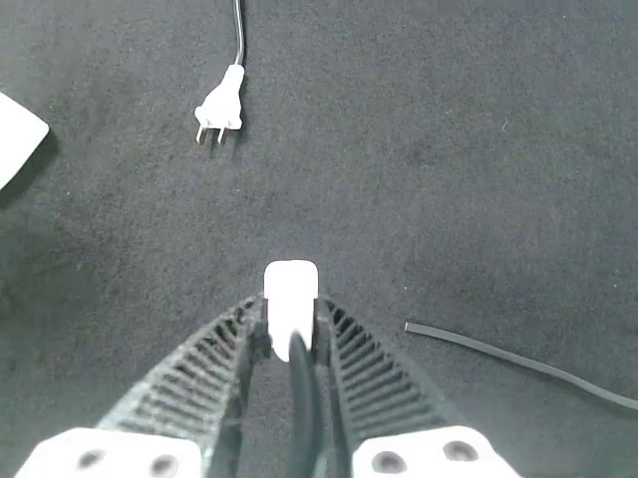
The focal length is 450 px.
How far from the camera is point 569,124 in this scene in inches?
9.56

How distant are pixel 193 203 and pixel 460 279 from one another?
0.474 ft

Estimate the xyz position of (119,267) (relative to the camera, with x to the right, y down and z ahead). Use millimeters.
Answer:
(-102, 19, 238)

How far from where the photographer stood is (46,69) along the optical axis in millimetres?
255

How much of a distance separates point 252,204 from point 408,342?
0.108 metres

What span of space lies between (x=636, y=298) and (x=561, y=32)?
0.487 ft

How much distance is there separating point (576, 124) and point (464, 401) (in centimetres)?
15.7

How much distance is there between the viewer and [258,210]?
0.242 metres

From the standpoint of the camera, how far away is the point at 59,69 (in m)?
0.255

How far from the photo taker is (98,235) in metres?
0.241

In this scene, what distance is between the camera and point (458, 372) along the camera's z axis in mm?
227

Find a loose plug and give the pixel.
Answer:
[220,108]

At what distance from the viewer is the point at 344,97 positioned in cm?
25.1

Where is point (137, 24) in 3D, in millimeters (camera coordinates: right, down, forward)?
(-100, -118, 258)

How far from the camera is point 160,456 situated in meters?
0.073
